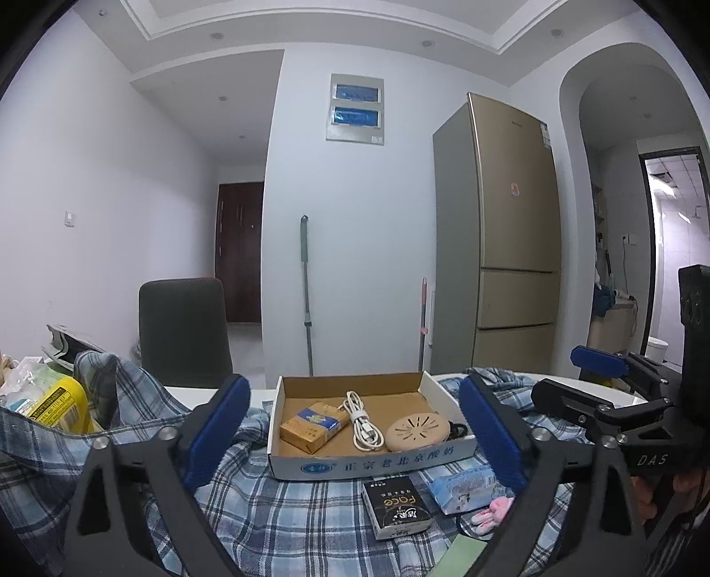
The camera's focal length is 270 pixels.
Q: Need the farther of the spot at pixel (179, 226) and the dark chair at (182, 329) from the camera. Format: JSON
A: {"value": "spot at pixel (179, 226)"}
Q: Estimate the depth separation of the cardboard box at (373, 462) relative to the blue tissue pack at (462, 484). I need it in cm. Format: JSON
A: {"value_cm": 5}
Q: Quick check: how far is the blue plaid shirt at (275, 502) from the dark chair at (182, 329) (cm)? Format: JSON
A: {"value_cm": 87}
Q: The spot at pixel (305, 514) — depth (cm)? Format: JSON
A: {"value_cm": 19}
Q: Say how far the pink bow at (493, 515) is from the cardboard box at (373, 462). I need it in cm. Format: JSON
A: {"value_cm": 14}
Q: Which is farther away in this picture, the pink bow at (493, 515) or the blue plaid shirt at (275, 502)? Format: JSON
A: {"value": "blue plaid shirt"}
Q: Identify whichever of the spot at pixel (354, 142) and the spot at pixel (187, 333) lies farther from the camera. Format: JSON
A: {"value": "spot at pixel (354, 142)"}
